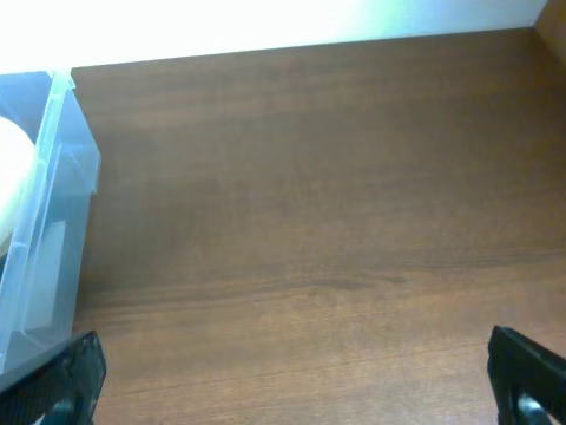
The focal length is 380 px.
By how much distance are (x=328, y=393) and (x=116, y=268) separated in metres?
0.26

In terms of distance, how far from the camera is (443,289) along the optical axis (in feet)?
1.34

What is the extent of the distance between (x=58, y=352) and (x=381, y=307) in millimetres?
360

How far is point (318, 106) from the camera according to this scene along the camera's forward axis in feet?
1.82

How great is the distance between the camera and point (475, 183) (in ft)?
1.59

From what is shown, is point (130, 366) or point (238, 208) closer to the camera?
point (130, 366)

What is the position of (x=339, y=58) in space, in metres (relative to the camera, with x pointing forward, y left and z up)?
(0.614, -0.091, 0.248)

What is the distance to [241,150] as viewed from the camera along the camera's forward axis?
0.51 metres

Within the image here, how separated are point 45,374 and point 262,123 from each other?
49.0 centimetres

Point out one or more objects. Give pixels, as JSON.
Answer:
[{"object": "container", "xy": [40, 241]}]

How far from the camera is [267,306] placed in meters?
0.40

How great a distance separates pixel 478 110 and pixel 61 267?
0.57 m

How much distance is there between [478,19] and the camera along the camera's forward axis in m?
0.63

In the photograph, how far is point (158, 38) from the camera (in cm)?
58.3

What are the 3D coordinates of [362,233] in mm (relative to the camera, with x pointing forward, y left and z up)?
(447, -93, -24)

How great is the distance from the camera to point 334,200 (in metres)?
0.47

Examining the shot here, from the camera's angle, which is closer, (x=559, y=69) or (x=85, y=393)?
(x=85, y=393)

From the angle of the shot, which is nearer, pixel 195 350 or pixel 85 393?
pixel 85 393
